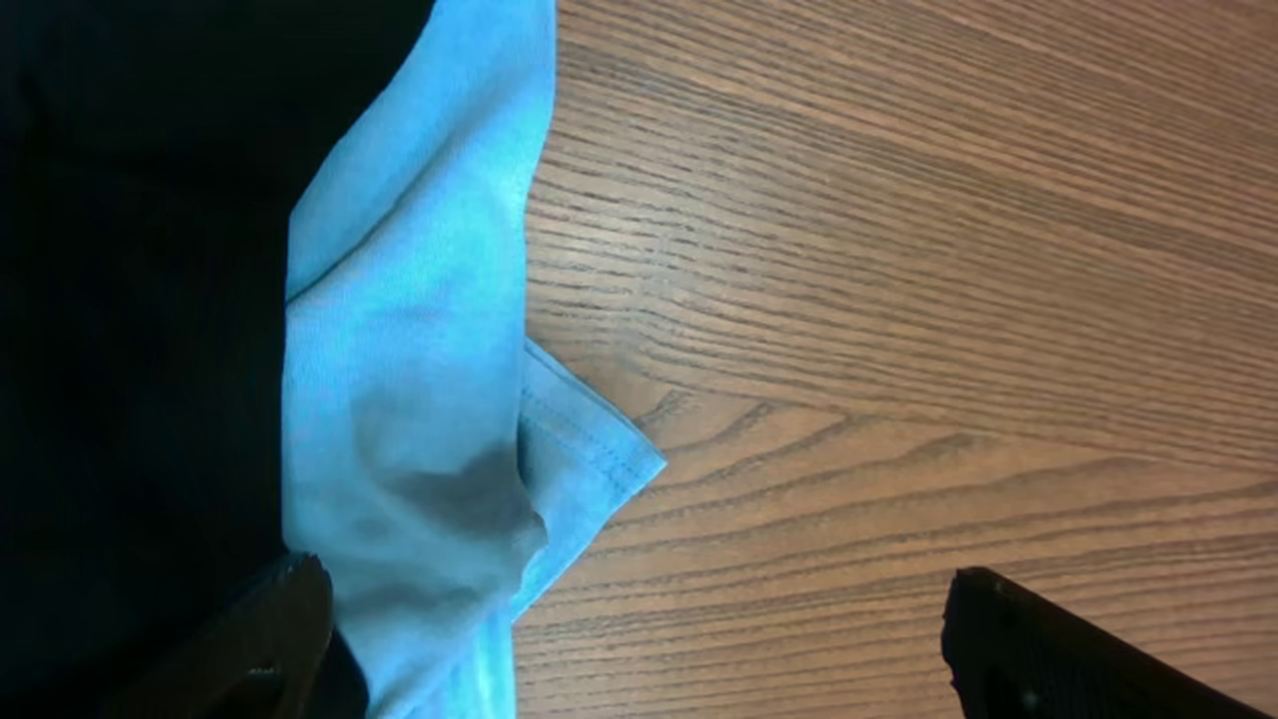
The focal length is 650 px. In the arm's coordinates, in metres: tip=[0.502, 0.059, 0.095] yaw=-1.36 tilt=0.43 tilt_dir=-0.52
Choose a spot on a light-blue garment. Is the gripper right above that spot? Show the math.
Light-blue garment: at (464, 460)
Going straight down, the gripper lands at: (542, 434)
Error right in the picture ≈ -0.022 m
Error up in the picture ≈ -0.003 m
Picture right, in the arm's axes = (cos(yaw), sin(yaw)) = (cos(-1.36), sin(-1.36)) = (0.209, -0.978)
Picture up, in the arm's axes = (-sin(yaw), cos(yaw)) = (0.978, 0.209)
Move = error right · picture right + error up · picture up = -0.022 · (0.209, -0.978) + (-0.003) · (0.978, 0.209) = (-0.008, 0.021) m
Target = tip + move = (0.502, 0.059) + (-0.008, 0.021) = (0.494, 0.080) m
Distance to move = √((-0.008)² + 0.021²) = 0.022 m
Lined up (within 0.02 m)? 0.022 ≥ 0.02, so no
